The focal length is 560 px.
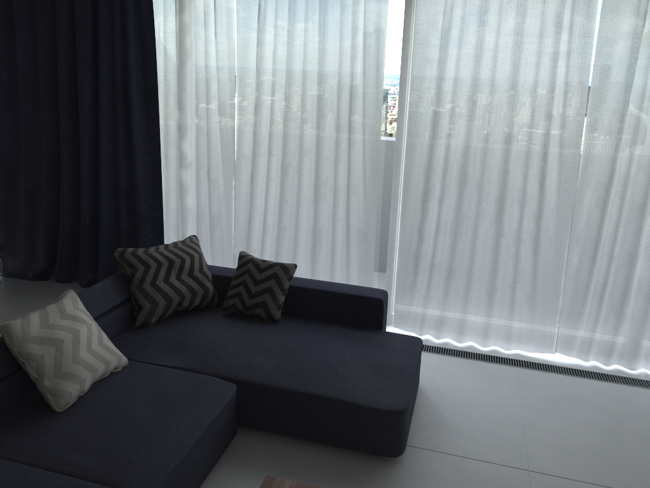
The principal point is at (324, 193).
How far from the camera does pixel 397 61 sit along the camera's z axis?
3.91 metres

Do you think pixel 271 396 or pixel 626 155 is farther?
pixel 626 155

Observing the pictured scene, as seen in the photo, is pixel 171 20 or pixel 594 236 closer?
pixel 594 236

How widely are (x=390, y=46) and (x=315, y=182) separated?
1093mm

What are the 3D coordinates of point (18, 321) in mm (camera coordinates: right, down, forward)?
(-1381, 574, 2529)

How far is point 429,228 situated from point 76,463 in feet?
8.44

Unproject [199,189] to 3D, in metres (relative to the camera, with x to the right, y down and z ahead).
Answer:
(-0.98, -0.03, 4.38)

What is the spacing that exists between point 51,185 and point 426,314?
3208 mm

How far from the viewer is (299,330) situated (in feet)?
11.1

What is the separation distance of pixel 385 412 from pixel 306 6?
2.67m

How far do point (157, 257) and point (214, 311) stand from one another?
1.69 feet

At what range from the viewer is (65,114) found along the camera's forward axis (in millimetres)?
4463

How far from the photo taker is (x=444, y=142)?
380cm

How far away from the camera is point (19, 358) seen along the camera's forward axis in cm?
247

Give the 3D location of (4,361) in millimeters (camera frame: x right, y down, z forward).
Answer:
(-1438, 749, 2512)

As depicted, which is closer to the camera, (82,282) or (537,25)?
(537,25)

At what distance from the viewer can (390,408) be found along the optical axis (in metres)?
2.68

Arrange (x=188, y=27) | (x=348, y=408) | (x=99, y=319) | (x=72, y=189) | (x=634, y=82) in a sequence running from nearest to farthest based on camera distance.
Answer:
(x=348, y=408) < (x=99, y=319) < (x=634, y=82) < (x=188, y=27) < (x=72, y=189)

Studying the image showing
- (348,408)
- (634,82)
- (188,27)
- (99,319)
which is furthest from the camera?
(188,27)

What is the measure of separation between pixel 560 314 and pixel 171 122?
10.4 feet

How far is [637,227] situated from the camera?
3.53 metres

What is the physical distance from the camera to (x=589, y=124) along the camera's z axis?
3.52 meters

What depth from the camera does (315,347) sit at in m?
3.16
